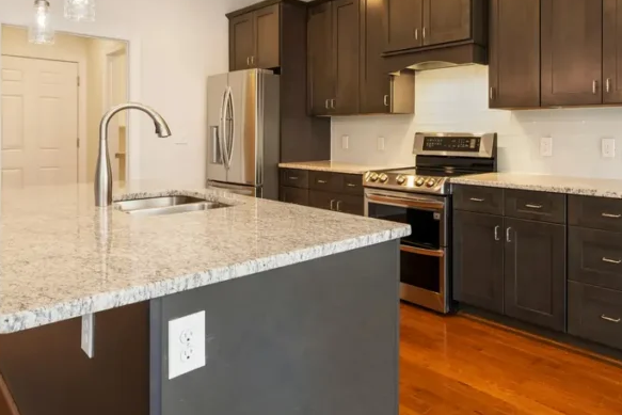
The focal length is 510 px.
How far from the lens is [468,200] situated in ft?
9.96

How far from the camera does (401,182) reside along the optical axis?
334 cm

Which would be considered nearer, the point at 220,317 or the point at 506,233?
the point at 220,317

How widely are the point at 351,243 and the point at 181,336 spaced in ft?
1.53

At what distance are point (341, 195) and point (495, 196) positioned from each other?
55.4 inches

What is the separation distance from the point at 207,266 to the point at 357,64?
3.35 m

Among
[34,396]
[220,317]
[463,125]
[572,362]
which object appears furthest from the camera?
[463,125]

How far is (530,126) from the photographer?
10.5ft

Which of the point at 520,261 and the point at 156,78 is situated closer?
the point at 520,261

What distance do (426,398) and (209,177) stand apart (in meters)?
3.41

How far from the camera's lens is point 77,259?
130cm

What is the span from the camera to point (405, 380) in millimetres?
2484

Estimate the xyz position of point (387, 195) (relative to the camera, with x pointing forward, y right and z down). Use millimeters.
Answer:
(3473, 534, -84)

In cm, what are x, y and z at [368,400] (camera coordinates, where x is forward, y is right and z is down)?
(156, 18, 56)

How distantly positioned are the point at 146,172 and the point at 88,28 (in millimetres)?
1298

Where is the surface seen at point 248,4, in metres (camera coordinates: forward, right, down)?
(5.38, -0.64, -2.13)

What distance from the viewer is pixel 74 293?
102 cm

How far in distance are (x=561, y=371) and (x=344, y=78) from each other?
2879 millimetres

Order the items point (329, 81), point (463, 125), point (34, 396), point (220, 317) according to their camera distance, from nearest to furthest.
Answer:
point (220, 317), point (34, 396), point (463, 125), point (329, 81)

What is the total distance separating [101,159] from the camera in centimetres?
217

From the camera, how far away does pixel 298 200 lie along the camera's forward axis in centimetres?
451

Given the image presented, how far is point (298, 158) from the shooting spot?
191 inches

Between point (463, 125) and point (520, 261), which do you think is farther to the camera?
point (463, 125)
